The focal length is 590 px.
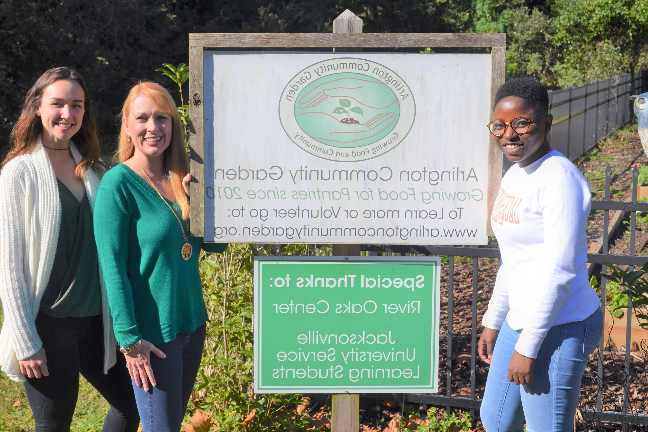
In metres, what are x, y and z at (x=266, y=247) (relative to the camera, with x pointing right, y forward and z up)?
(-0.31, 3.13, -0.17)

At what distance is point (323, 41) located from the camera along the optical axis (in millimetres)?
2305

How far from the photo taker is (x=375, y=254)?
3.51 meters

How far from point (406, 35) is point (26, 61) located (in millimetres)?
13038

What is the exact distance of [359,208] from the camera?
7.77 ft

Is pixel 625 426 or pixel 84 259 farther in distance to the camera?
pixel 625 426

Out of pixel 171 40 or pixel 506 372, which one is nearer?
pixel 506 372

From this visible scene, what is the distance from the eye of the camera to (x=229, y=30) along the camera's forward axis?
58.3ft

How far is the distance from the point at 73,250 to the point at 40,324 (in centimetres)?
31

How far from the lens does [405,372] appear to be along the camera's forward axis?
252 centimetres

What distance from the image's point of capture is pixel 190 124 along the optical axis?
92.1 inches

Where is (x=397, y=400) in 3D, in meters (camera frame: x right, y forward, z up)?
(0.44, 3.51, -1.10)

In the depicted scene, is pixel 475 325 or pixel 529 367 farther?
pixel 475 325

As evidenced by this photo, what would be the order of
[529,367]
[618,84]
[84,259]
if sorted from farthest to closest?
[618,84]
[84,259]
[529,367]

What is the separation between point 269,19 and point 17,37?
746 cm

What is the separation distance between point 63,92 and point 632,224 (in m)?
2.95

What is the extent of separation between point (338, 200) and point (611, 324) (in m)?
2.52

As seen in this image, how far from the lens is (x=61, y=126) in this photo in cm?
236

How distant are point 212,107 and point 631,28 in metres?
18.6

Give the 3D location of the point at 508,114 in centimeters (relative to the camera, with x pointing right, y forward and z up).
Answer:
(64, 204, 35)

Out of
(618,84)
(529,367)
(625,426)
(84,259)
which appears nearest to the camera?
(529,367)

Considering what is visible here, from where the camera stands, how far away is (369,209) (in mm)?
2369

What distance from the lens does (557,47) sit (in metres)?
21.9
